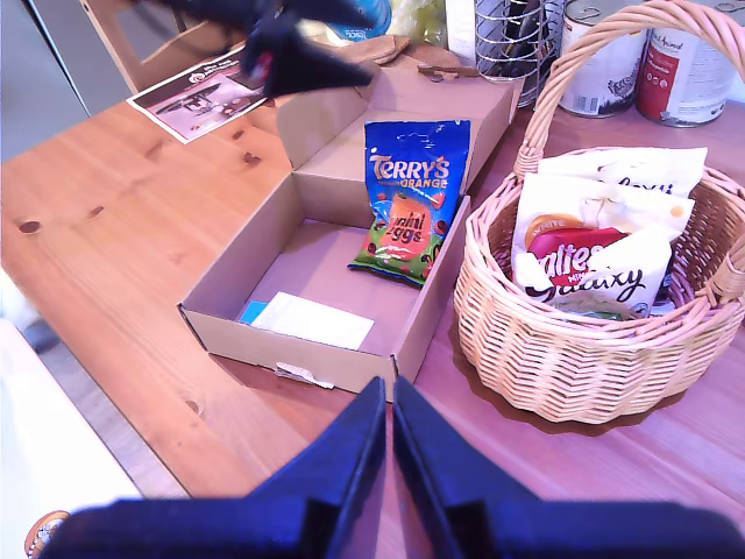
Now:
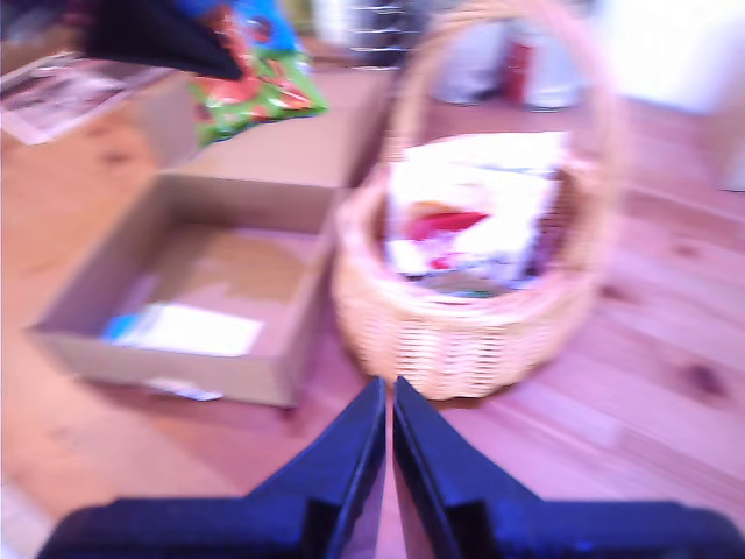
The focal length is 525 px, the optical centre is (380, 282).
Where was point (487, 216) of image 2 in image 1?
[620, 234]
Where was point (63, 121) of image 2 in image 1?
[211, 123]
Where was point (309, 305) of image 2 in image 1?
[426, 310]
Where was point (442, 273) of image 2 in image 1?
[570, 290]
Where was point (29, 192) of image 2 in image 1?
[181, 186]
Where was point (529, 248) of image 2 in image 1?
[665, 272]
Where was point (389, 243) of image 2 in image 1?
[515, 256]
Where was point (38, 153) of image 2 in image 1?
[188, 151]
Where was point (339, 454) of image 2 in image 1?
on the gripper
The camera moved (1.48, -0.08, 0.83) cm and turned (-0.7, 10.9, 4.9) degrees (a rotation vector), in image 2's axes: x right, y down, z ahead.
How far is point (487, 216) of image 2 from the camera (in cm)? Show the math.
Match in image 1: (620, 234)
Lens distortion: small
Corrected for the turn = (620, 234) rotated by (0.7, -10.9, -4.9) degrees = (503, 216)
Disparity in x = 503 - 487 = 16 px
Pixels from centre = 503 - 380 = 123 px
Depth = (focal length * move right - pixels from centre * move ahead) / disparity = (525 * 1.48 - 123 * 0.83) / 16 = (777 - 102.09) / 16 = 674.91 / 16 = 42.2 cm
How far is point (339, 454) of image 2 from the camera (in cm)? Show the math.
Match in image 1: it moves with the camera, so can't triangulate
Depth: about 9.1 cm
